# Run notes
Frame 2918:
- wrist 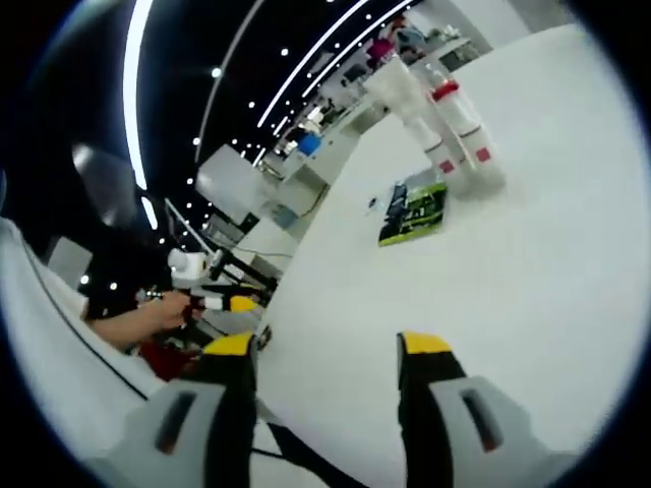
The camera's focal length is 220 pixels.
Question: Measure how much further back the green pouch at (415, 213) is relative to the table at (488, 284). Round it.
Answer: Around 6 inches, I think.

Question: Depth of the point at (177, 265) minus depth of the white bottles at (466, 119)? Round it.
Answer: My estimate is 7 inches.

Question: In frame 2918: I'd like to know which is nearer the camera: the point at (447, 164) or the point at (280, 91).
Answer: The point at (447, 164) is nearer the lens.

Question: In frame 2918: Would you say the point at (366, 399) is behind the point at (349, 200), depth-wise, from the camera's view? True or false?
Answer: false

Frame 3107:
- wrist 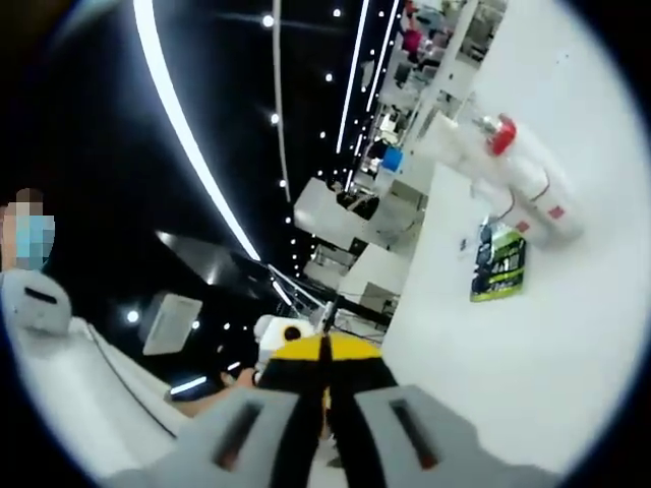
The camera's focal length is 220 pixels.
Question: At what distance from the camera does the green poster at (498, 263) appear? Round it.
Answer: It's 9 inches away.

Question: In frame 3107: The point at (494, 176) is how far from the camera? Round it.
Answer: Maybe 6 inches.

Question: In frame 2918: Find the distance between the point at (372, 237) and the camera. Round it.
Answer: That's 14 inches.

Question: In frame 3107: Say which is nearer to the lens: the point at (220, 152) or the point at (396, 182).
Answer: That's the point at (220, 152).

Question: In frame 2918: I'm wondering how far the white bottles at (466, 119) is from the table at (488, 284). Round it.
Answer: Around 6 inches, point to point.

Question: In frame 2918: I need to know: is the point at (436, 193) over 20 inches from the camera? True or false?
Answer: false

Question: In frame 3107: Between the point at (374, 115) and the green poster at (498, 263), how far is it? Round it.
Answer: It comes to 236 inches.

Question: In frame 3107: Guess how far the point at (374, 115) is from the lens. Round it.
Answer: I'd say 198 inches.

